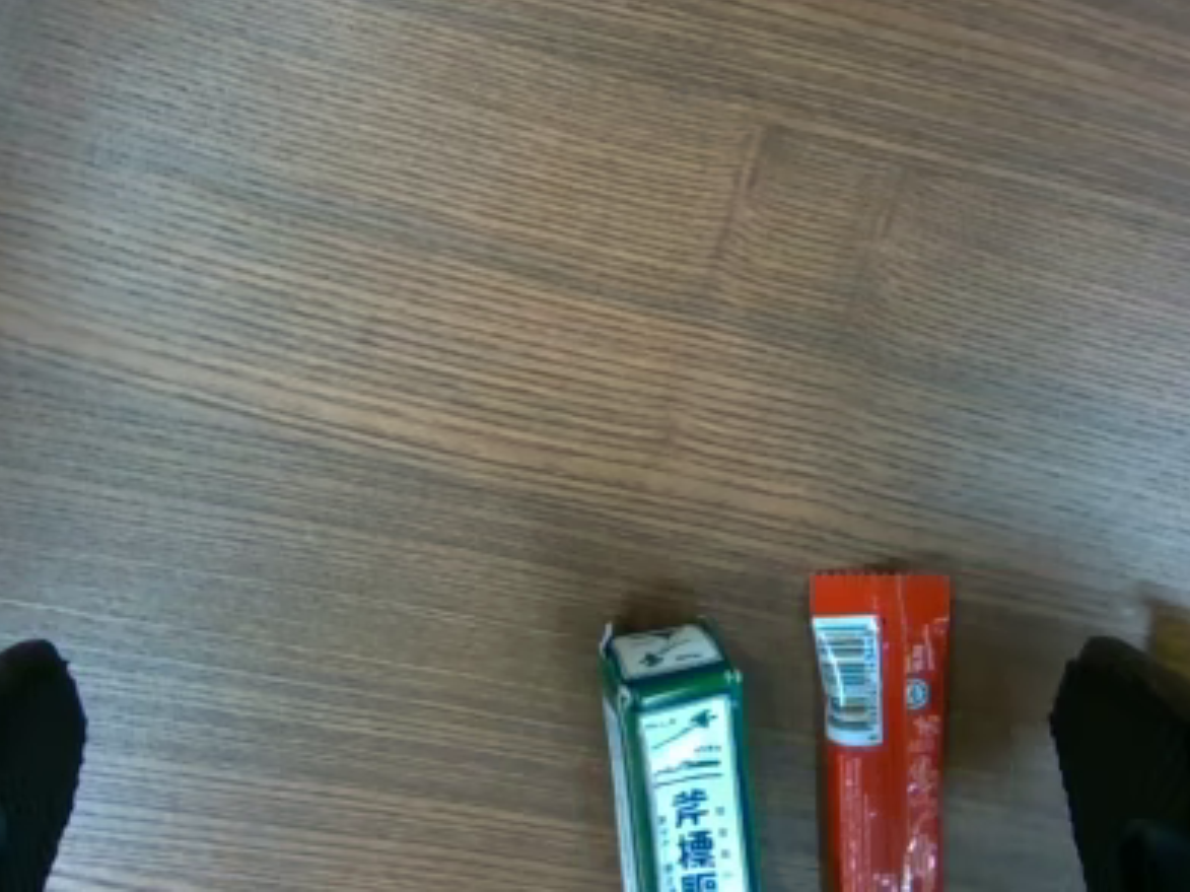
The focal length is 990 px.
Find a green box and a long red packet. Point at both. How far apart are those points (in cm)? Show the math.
Green box: at (677, 723), depth ≈ 22.4 cm
Long red packet: at (881, 613), depth ≈ 24.8 cm
Difference in the image plane ≈ 5.7 cm
Depth difference = 24.8 - 22.4 = 2.4 cm
Straight-line distance = √(difference in the image plane² + depth difference²) = √(5.7² + 2.4²) = 6.2 cm
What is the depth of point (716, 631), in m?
0.251
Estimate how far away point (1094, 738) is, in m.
0.090
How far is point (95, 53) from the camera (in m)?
0.221
